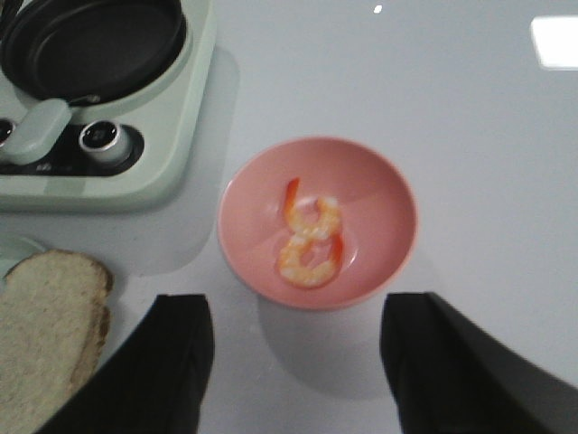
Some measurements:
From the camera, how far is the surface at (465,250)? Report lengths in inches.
13.3 inches.
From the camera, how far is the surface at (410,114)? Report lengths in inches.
16.1 inches.
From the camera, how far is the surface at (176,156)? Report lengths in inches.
13.6 inches.
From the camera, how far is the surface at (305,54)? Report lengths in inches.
18.2 inches.
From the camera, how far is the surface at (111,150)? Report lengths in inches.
12.9 inches.
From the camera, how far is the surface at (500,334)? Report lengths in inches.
12.1 inches.
